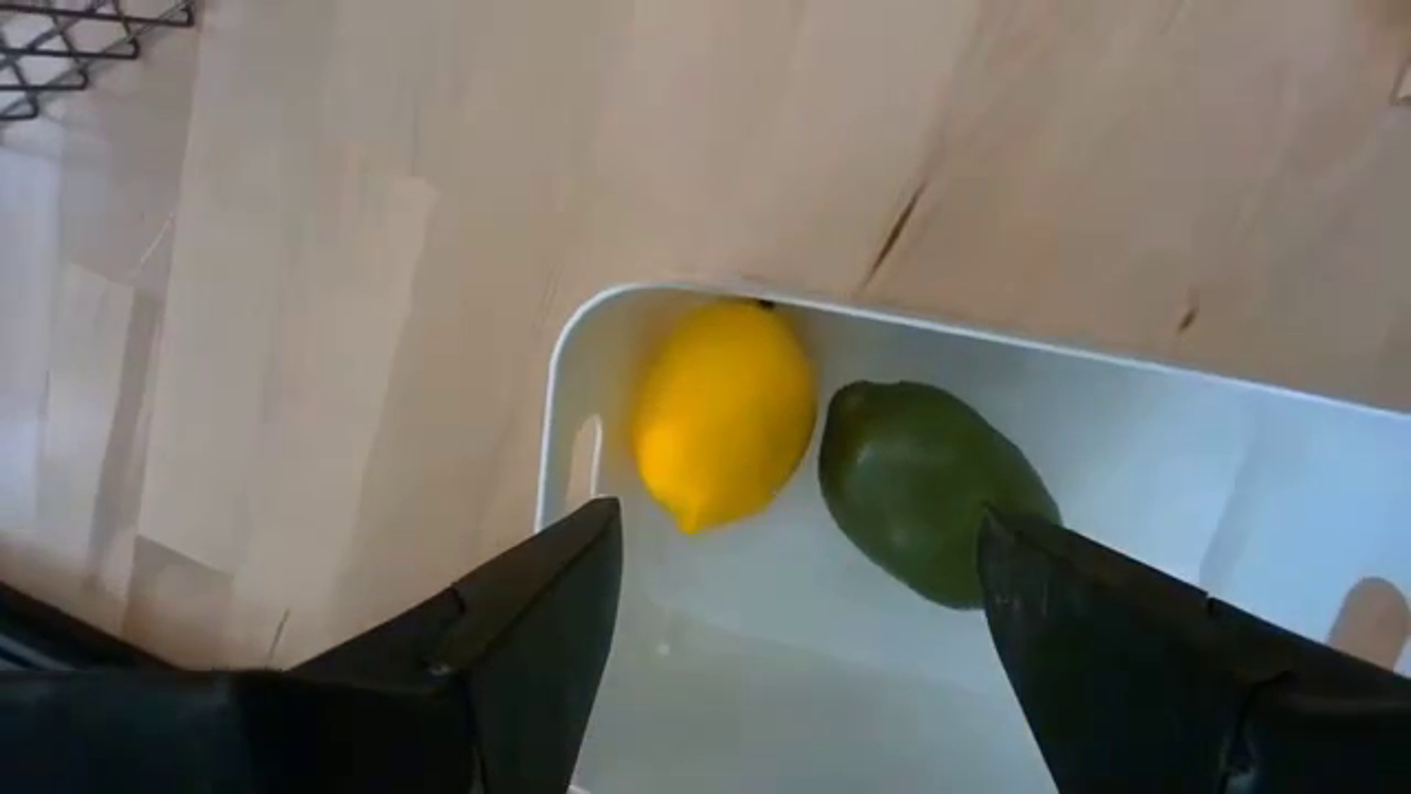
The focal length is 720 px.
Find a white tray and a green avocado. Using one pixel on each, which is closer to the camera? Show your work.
White tray: at (1237, 477), depth ≈ 21.5 cm
Green avocado: at (935, 486), depth ≈ 18.0 cm
Compare the depths: 18.0 < 21.5
Answer: green avocado
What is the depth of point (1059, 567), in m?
0.080
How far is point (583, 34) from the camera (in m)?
0.214
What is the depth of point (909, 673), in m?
0.248
